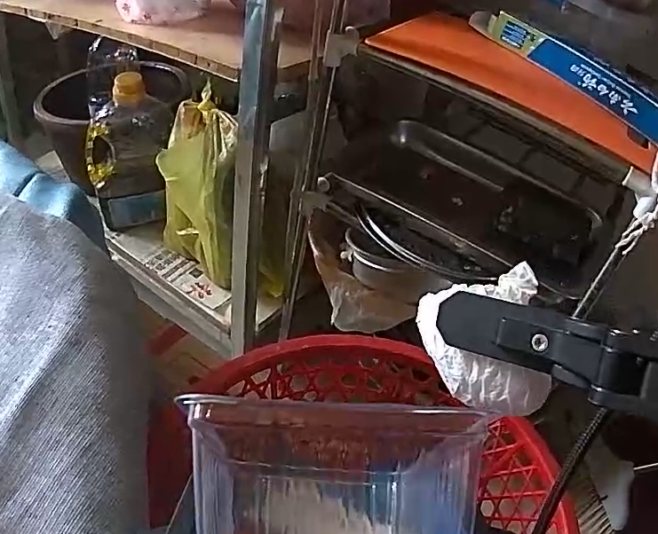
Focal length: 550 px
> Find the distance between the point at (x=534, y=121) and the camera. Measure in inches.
17
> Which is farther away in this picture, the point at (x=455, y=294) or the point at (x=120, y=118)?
point at (x=120, y=118)
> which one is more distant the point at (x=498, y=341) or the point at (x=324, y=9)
point at (x=324, y=9)
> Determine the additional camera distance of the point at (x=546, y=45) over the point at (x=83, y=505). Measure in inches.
12
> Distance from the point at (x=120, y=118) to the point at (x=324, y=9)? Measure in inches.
16
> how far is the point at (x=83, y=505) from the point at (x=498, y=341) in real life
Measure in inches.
6
